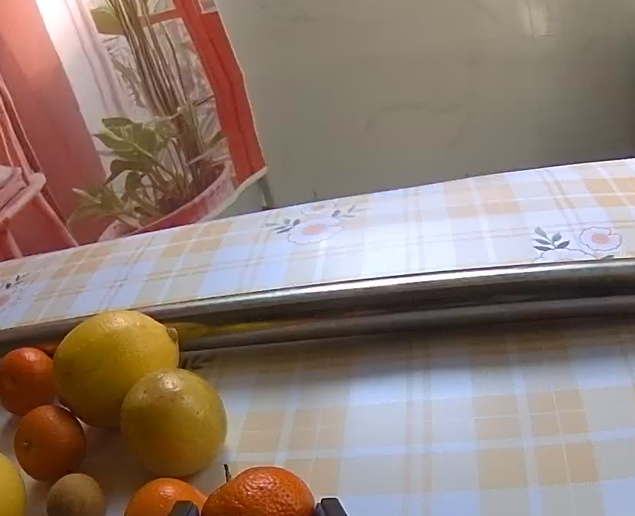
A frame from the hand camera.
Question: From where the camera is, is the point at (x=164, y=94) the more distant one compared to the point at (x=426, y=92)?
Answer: No.

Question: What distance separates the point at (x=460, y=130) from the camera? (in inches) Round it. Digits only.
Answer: 53

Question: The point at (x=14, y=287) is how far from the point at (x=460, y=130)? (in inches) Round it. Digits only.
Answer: 45

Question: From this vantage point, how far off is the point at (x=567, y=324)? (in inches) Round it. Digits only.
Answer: 10

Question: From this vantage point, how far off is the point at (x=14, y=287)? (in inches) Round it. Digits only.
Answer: 18

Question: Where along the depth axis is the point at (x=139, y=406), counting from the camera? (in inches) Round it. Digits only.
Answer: 9

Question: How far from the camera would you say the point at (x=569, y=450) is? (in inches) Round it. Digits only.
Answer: 8

